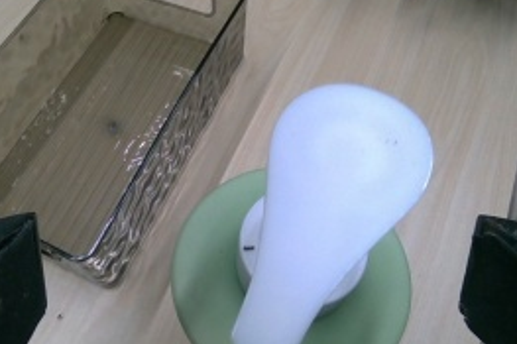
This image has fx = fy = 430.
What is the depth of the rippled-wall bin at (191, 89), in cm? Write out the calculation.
Actual span: about 16.5 cm
Opposite edges: (3, 45), (193, 144)
Span in the image = sqrt((193 - 3)^2 + (144 - 45)^2) = 214 px
Depth = focal length * actual span / span in the image = 430 * 16.5 / 214 = 33.2 cm
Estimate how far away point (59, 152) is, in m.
0.372
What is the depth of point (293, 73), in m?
0.403
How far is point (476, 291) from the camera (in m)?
0.085
